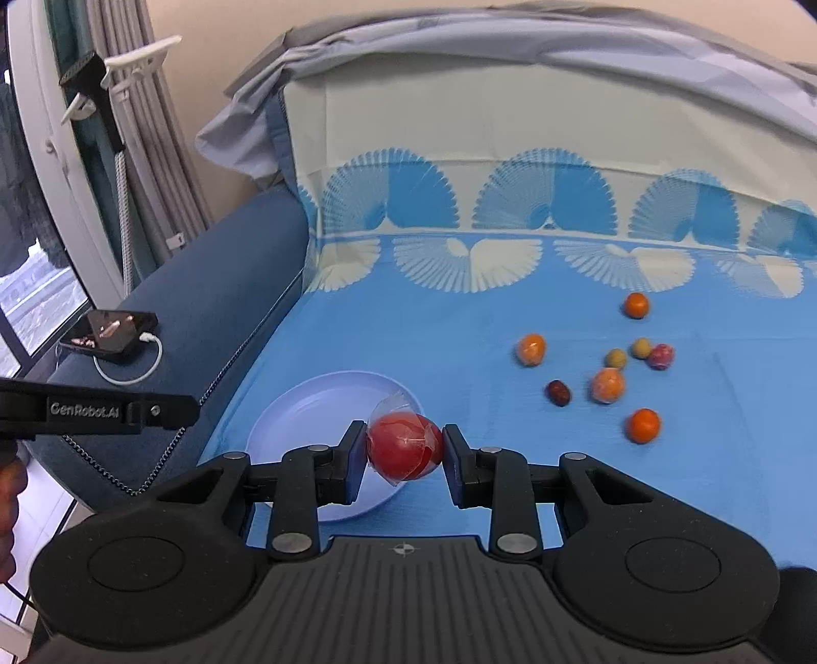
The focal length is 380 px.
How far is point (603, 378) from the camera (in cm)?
38.4
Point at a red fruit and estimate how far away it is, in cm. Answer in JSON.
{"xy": [404, 448], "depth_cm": 12.6}
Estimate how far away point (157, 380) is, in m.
0.37
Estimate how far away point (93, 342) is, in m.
0.35
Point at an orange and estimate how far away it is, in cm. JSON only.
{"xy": [645, 423], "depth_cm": 33.0}
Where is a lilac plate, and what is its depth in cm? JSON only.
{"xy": [319, 409], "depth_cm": 45.0}
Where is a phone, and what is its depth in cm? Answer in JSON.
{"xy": [106, 335], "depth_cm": 35.7}
